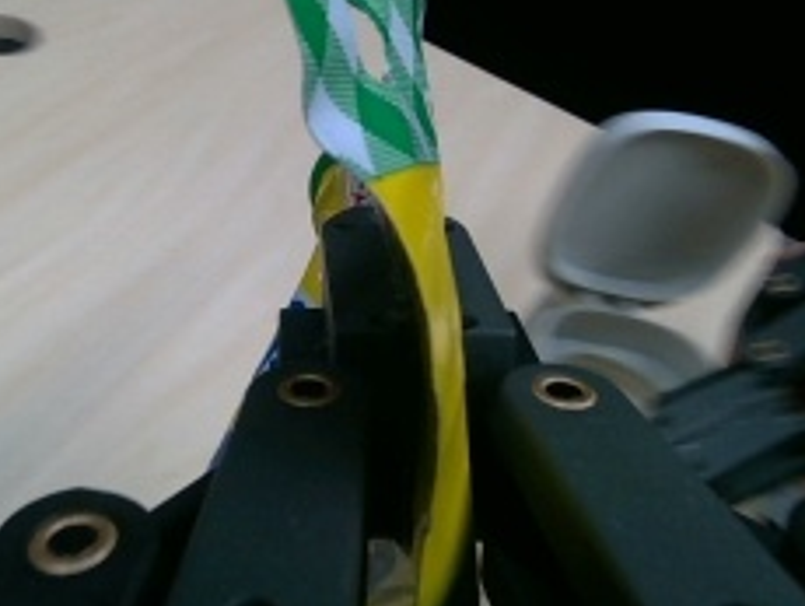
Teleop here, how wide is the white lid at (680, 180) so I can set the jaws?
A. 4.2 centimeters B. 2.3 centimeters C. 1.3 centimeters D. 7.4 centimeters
D
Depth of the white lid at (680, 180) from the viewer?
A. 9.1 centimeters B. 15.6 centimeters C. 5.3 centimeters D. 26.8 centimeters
D
